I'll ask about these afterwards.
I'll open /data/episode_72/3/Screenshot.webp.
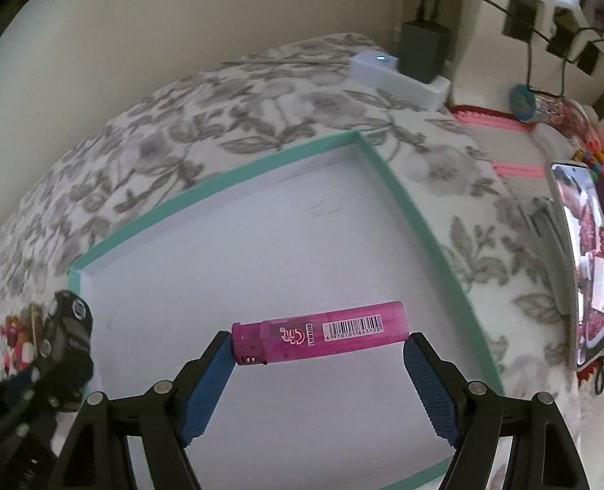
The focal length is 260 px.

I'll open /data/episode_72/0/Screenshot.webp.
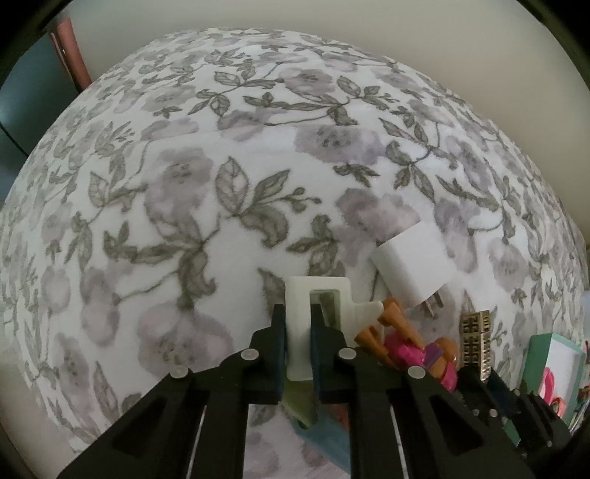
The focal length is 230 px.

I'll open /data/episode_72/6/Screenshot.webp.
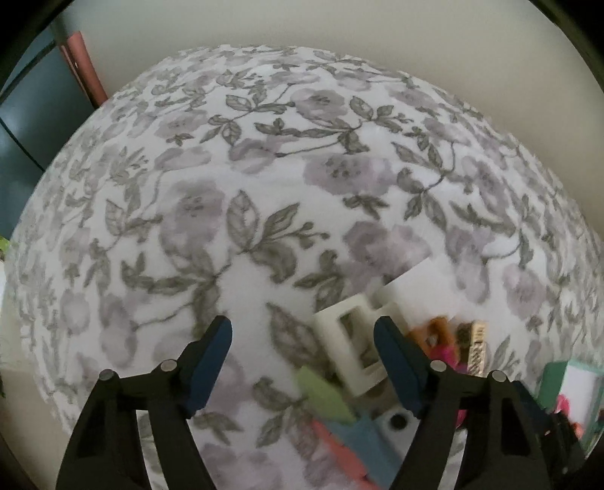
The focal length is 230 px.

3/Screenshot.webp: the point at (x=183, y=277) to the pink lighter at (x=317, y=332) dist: 13 centimeters
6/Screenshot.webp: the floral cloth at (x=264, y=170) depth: 18 centimeters
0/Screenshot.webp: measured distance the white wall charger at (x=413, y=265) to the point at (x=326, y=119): 15 centimeters
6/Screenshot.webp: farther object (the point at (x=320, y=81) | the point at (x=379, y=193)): the point at (x=320, y=81)
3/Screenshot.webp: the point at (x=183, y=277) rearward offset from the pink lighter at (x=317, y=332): 8 centimeters
